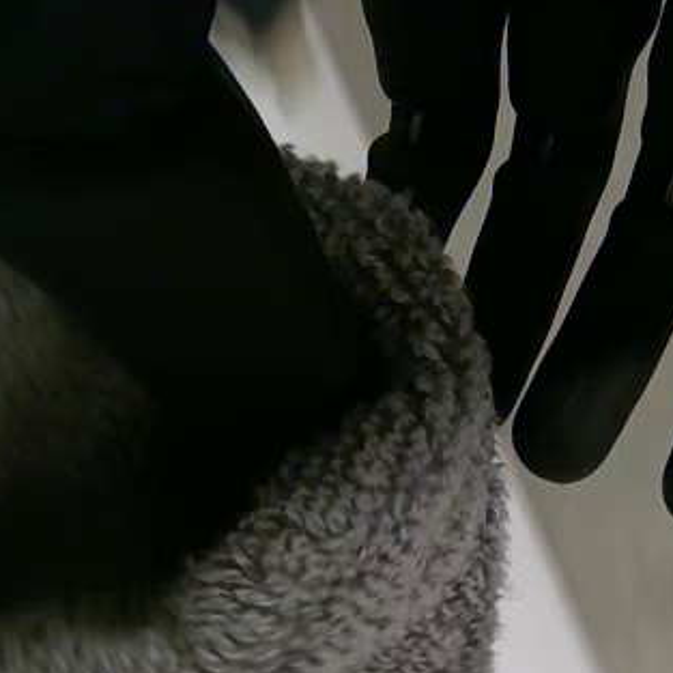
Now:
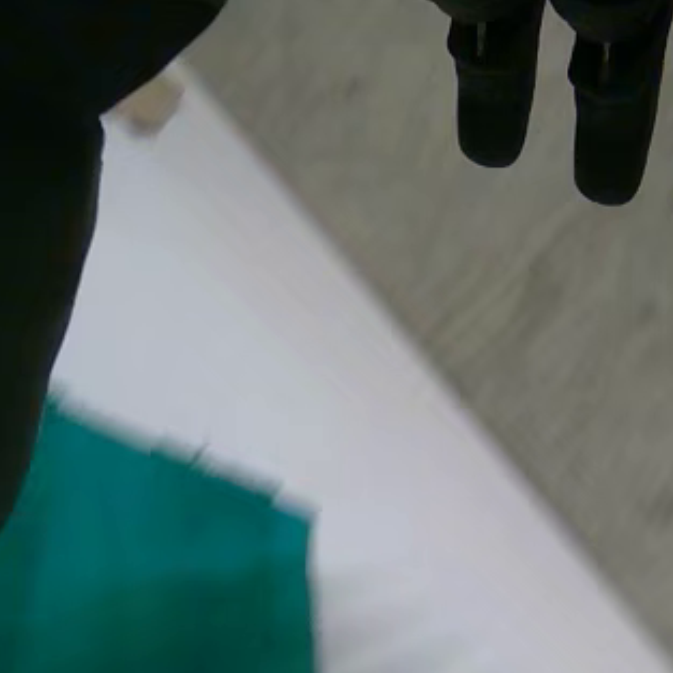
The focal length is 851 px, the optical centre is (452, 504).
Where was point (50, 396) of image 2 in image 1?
hidden
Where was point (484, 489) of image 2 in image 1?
[512, 538]
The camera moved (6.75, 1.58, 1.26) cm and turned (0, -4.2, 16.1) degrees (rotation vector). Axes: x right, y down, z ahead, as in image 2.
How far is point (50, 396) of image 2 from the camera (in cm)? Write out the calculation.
In image 1: hidden, so can't triangulate
Depth ~ 32.2 cm
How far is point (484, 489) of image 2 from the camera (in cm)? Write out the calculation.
In image 1: (512, 538)
Lens distortion: small
With the camera's turn undone = (512, 538) rotated by (0, 4.2, -16.1) degrees = (581, 511)
Shift in x = 581 - 484 = 97 px
Pixels from centre = 581 - 452 = 129 px
Depth = (focal length * move right - pixels from centre * move ahead) / shift = (851 * 6.75 - 129 * 1.26) / 97 = (5744.25 - 162.54) / 97 = 5581.71 / 97 = 57.5 cm
